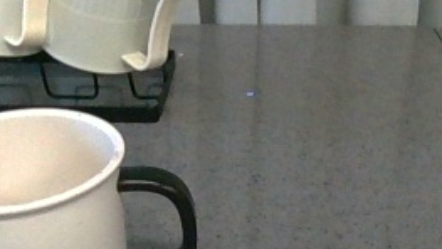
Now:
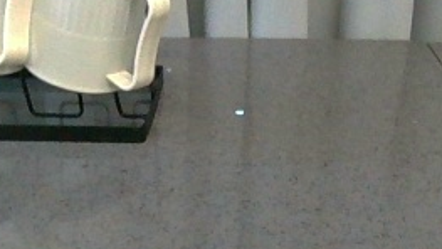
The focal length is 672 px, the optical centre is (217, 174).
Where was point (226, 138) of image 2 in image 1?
[236, 118]
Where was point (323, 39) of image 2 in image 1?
[331, 25]
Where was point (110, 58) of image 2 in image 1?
[124, 38]
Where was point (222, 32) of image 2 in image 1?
[232, 19]
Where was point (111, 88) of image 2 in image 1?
[126, 68]
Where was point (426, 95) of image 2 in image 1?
[432, 77]
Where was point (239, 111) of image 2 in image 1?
[249, 93]
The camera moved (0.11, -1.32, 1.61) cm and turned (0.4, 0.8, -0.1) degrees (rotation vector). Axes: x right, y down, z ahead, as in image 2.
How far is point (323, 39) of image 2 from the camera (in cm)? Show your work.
Same point in image 1: (331, 25)
Lens distortion: small
With the camera's turn undone = (331, 25) rotated by (-0.4, -0.8, 0.1) degrees = (321, 30)
Shift in y = 30 - 39 = -9 px, too small to triangulate
Estimated depth ≈ 73.7 cm
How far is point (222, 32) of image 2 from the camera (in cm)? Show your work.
Same point in image 1: (232, 19)
Lens distortion: small
With the camera's turn undone = (232, 19) rotated by (-0.4, -0.8, 0.1) degrees = (223, 24)
Shift in y = 24 - 32 = -8 px, too small to triangulate
Estimated depth ≈ 74.5 cm
